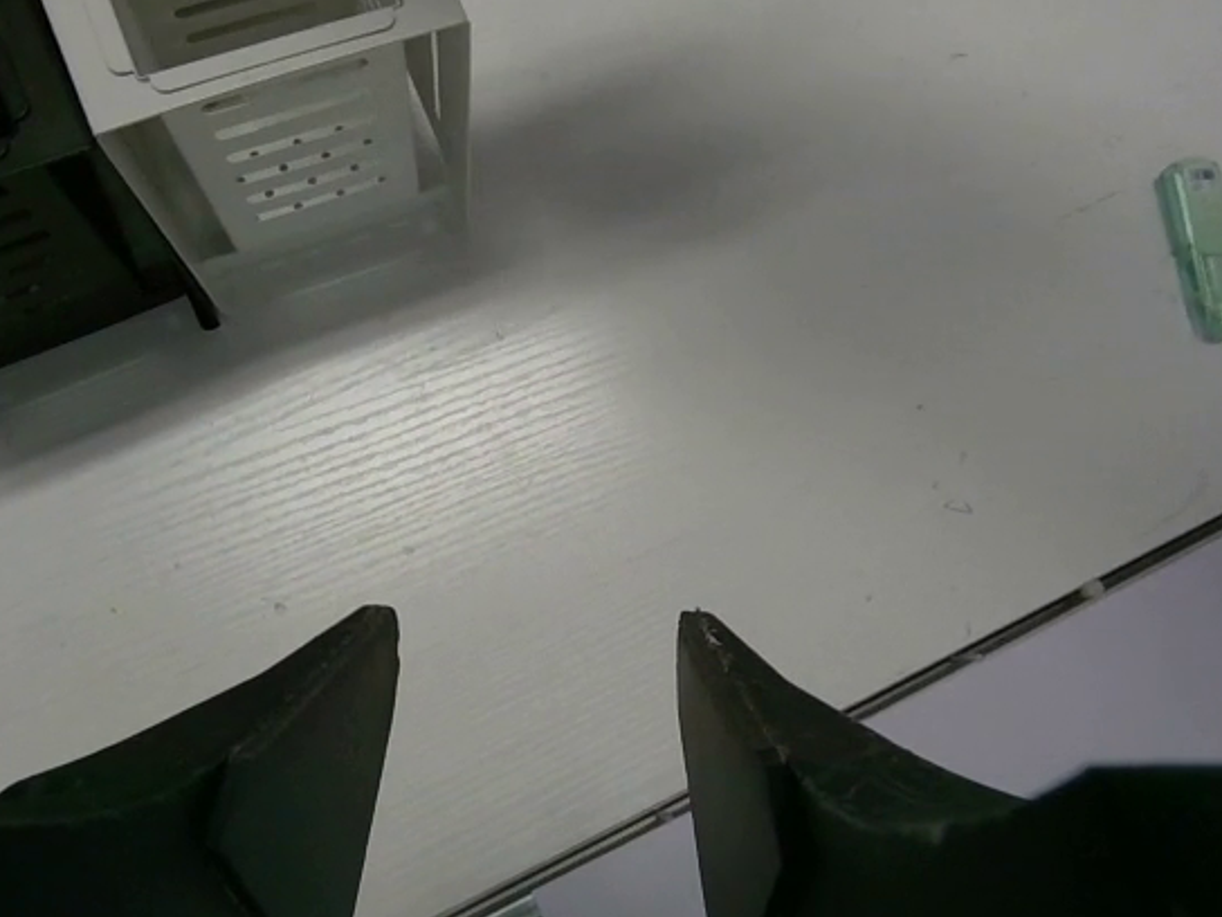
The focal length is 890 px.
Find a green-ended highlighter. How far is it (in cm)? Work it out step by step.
Position in the image: (1193, 185)
Endpoints: (1185, 160), (1221, 340)
Apparent size = sqrt((1221 - 1185)^2 + (340 - 160)^2) = 184 px
Physical size: about 8.7 cm
Depth = focal length * physical size / apparent size = 890 * 8.7 / 184 = 42.1 cm
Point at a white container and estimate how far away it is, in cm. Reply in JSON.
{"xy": [284, 117], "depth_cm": 26.6}
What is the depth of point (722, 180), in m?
0.39
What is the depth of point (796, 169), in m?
0.40
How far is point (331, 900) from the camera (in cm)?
11.2
